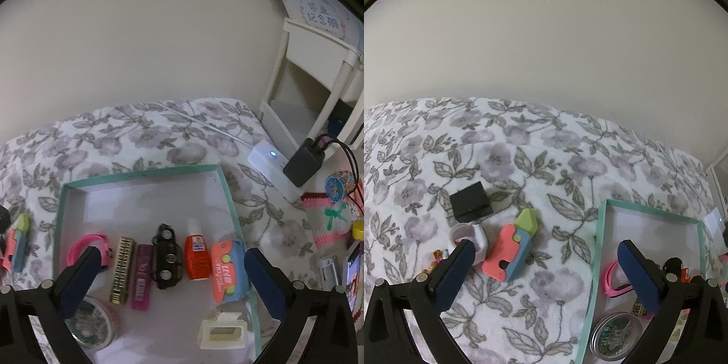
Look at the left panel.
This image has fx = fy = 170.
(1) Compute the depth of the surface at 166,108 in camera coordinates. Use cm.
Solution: Estimated at 36.3 centimetres.
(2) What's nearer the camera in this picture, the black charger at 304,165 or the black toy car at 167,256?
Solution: The black toy car, by the look of it.
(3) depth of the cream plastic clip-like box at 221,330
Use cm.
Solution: Maybe 13.5 centimetres.
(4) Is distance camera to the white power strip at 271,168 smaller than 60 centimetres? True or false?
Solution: true
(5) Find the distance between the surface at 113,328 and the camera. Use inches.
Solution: It's about 4.8 inches away.
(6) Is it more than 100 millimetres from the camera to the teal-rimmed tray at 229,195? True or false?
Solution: true
